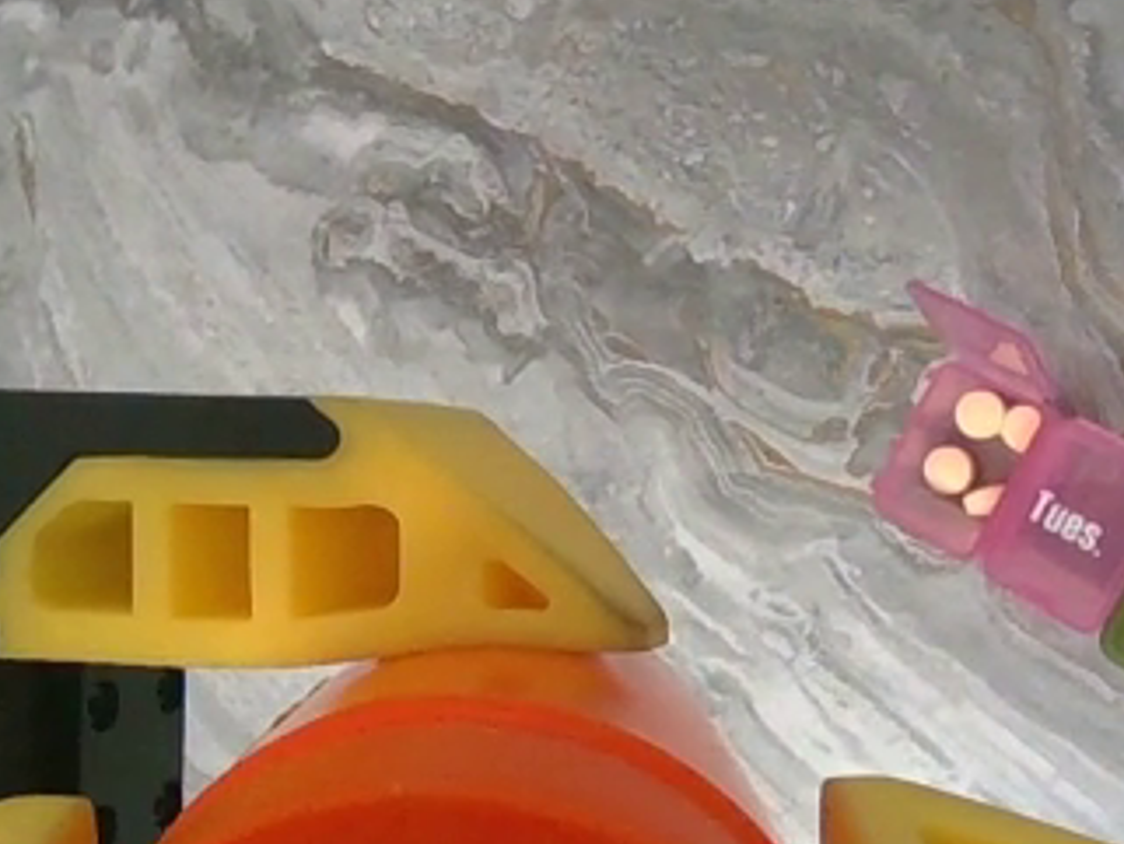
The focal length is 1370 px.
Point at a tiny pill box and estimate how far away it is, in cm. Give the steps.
Location: (1083, 509)
Edges: (950, 554), (1052, 382)
Apparent size = sqrt((1052 - 950)**2 + (554 - 382)**2) = 200 px
Physical size ~ 4.4 cm
Depth = focal length * physical size / apparent size = 1370 * 4.4 / 200 = 30.1 cm
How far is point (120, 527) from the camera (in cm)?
13.3
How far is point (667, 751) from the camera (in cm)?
8.7
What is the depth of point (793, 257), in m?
0.356
